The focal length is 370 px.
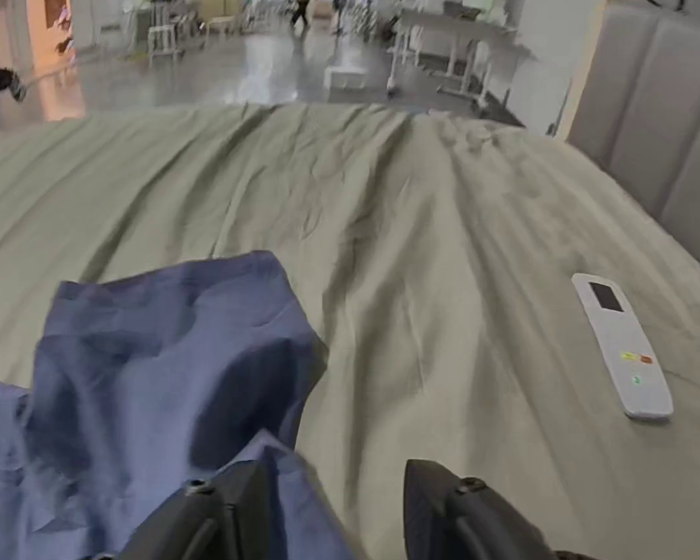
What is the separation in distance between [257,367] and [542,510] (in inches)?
6.93

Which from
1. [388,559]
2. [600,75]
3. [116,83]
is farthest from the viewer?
[116,83]

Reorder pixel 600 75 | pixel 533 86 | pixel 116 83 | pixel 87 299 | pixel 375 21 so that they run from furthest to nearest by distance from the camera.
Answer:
pixel 375 21
pixel 116 83
pixel 533 86
pixel 600 75
pixel 87 299

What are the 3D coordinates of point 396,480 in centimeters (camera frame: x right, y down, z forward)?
(2.4, 10.0, 16.8)

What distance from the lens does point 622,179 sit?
1.718ft

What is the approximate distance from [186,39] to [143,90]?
247.7 centimetres

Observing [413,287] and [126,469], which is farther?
[413,287]

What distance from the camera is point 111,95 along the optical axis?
271.8 centimetres

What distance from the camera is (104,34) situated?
13.464ft

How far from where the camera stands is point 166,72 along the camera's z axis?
327.7 centimetres

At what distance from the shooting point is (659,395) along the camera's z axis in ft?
0.66

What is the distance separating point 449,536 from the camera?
6.8cm

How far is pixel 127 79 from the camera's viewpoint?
314.3 centimetres

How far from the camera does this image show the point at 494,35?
7.925 ft

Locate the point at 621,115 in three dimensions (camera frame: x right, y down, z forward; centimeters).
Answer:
(48.3, -30.2, 51.0)

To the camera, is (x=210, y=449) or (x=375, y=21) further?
(x=375, y=21)

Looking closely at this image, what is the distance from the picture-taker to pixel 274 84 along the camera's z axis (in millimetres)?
2846

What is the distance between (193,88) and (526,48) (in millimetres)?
2721

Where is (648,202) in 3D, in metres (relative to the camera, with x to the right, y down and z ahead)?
(0.479, -0.134, 0.468)

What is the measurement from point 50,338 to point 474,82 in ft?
13.61

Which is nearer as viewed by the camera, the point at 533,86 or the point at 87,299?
the point at 87,299

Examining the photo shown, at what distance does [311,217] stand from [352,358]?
15.9 centimetres

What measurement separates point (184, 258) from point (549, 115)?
2.56 m
